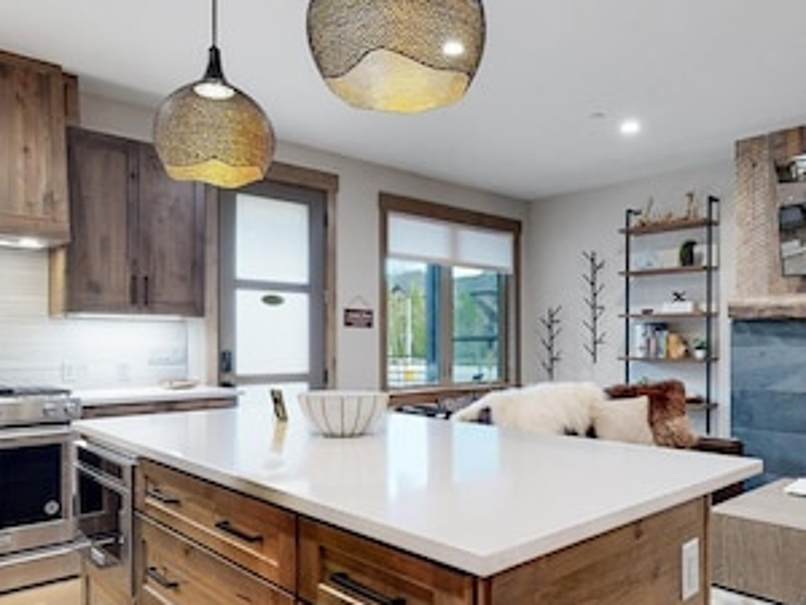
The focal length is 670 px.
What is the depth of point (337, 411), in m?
2.098
